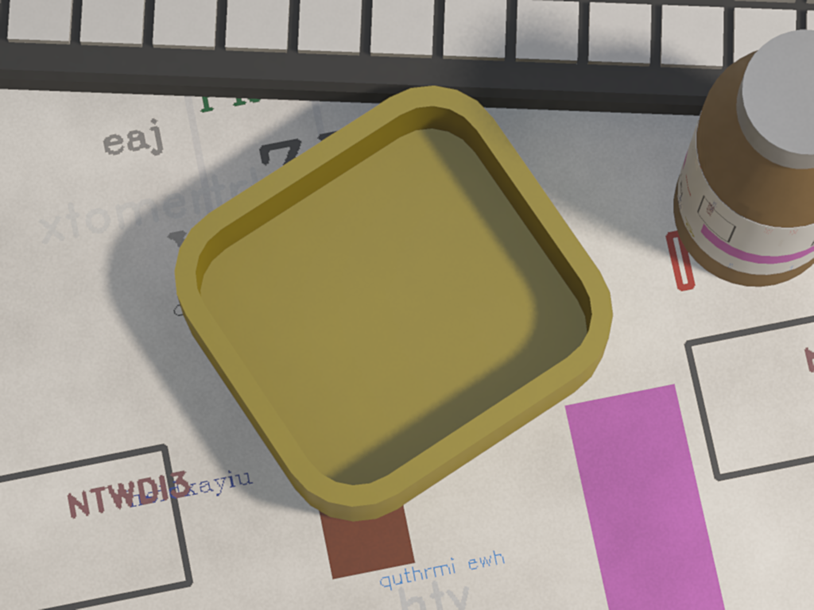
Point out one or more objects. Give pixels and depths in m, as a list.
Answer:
- tray [393, 302]: 0.834 m

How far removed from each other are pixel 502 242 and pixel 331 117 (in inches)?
2.24

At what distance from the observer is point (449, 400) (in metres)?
0.828

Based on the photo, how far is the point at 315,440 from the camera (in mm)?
826

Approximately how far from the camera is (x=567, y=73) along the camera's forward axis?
0.836 meters

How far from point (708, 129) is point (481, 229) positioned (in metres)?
0.093

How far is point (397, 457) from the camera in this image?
82.5 centimetres

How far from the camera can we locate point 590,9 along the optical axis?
83.7 centimetres

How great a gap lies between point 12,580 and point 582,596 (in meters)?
0.147

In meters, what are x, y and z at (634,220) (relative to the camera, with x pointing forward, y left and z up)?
(0.842, -0.060, 0.022)

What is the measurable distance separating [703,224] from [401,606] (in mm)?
125

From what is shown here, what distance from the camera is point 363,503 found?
800 mm

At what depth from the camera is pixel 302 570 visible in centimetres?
82.2

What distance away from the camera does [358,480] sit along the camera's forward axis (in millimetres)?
824

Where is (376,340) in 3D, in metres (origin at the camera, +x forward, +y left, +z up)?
(0.832, 0.008, -0.009)
